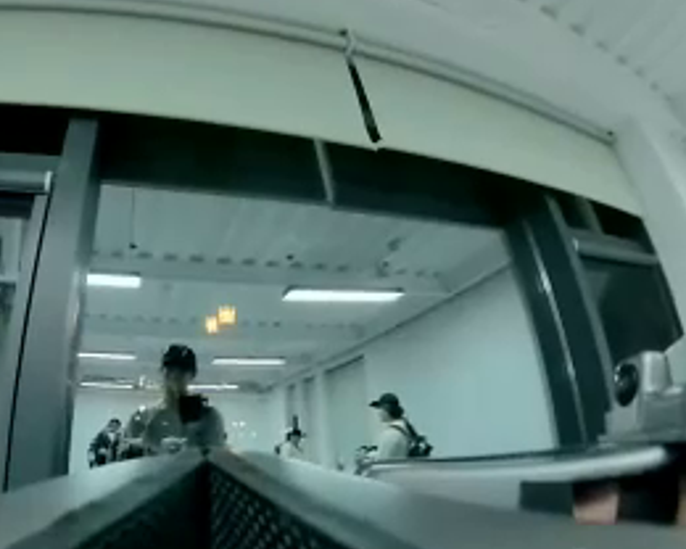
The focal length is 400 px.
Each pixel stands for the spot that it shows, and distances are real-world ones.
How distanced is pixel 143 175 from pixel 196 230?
191.3 centimetres

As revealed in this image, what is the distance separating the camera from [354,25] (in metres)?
1.324

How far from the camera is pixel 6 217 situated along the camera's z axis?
0.679m

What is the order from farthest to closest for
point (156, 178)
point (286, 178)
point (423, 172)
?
point (423, 172)
point (286, 178)
point (156, 178)

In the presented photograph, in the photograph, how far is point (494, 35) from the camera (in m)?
1.497

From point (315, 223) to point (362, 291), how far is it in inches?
32.74

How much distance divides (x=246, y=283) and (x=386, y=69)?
2533 millimetres

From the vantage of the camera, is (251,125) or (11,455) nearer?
(11,455)

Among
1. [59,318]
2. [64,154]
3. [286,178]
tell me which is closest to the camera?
[59,318]

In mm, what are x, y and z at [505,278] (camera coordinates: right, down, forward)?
(1713, 48, 4408)

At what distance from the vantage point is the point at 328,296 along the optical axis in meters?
3.594

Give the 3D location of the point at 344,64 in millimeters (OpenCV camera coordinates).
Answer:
(39, -713, 1312)

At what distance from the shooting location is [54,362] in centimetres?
58.5

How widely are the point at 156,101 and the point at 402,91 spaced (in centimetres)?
86.0

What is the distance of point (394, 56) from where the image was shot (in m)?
1.424

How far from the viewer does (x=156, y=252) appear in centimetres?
310.9

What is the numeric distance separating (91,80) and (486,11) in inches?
59.97

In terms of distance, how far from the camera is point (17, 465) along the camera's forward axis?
1.597 ft

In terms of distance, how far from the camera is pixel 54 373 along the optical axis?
57.9 centimetres

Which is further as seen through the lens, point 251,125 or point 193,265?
point 193,265

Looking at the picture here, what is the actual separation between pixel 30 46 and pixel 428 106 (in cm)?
130.1

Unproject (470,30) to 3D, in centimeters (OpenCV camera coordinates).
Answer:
(54.1, -90.3, 145.3)

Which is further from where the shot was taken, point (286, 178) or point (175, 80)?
point (286, 178)
